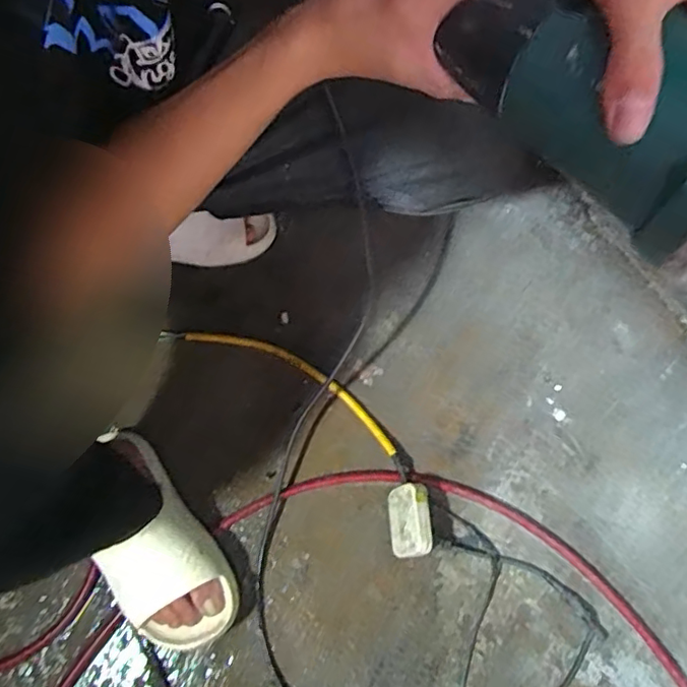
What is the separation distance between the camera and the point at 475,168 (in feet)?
1.937

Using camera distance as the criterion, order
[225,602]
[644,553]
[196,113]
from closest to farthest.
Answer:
[196,113], [225,602], [644,553]

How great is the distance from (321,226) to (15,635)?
2.097ft

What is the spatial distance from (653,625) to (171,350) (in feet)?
2.276

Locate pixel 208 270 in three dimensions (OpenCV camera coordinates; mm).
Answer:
(-189, -102, 838)

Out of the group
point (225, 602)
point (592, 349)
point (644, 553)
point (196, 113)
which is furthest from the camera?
point (592, 349)

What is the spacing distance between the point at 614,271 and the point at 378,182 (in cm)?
44.8

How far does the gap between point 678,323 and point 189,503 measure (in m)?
0.698

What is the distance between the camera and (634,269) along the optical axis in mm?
854

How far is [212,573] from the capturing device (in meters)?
0.665

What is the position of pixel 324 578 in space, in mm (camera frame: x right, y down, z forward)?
(-23, 290, 737)

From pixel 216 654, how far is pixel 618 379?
61.9cm

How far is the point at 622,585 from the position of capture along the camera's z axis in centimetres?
73.2

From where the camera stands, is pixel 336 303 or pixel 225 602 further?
pixel 336 303

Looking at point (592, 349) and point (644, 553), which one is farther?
point (592, 349)

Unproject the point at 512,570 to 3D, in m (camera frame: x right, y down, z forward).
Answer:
(0.210, 0.281, 0.740)

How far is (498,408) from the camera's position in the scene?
0.798m

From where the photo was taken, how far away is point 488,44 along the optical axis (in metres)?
0.293

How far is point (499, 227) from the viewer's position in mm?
867

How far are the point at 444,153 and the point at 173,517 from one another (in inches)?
19.69

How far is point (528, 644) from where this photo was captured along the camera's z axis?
719 mm

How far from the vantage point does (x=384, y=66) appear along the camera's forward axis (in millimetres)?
344
